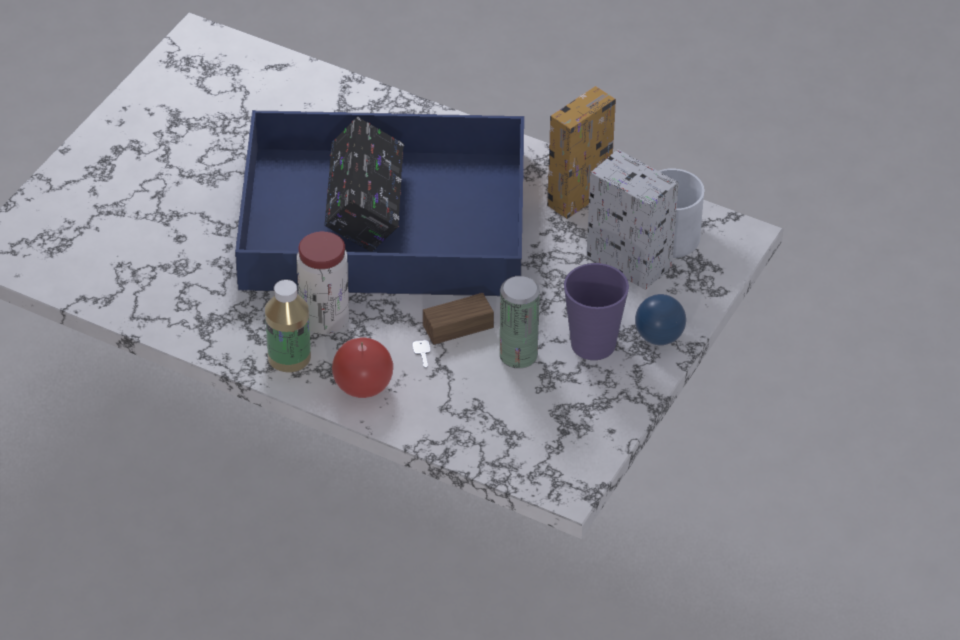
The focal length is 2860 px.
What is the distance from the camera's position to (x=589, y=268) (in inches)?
154.58

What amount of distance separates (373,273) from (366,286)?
2.8 centimetres

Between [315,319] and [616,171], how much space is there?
46.6 cm

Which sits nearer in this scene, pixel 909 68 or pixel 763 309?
pixel 763 309

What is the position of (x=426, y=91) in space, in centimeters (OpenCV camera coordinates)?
(-10.2, -43.8, 548.3)

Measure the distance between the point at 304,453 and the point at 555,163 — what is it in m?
0.94

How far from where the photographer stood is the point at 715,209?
13.682 feet

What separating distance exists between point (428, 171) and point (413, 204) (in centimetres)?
7.4

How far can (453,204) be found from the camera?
4.17 m

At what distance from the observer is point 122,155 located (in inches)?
166.99

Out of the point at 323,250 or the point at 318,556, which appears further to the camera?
the point at 318,556

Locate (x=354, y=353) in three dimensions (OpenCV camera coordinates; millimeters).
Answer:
(-169, 45, 3855)

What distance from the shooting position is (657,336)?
3.93 m

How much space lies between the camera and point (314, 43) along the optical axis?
5.58 m

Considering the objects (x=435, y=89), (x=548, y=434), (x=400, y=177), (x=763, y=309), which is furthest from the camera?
(x=435, y=89)

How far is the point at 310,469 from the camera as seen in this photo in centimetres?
480.1

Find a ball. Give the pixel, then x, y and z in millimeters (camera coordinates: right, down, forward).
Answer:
[660, 319], at (247, -1, 3925)

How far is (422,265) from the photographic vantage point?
4.00m
